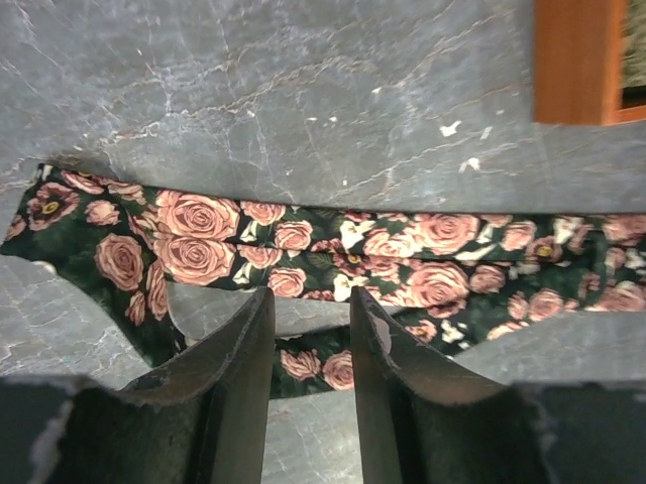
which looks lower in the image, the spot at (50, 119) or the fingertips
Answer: the fingertips
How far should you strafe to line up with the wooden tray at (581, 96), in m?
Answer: right by 0.13 metres
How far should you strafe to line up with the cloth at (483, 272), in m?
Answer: right by 0.10 metres
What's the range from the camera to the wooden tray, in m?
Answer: around 0.21 metres
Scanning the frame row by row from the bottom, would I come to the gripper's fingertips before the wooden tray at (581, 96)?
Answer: yes
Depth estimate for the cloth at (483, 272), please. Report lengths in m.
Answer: around 0.26 metres
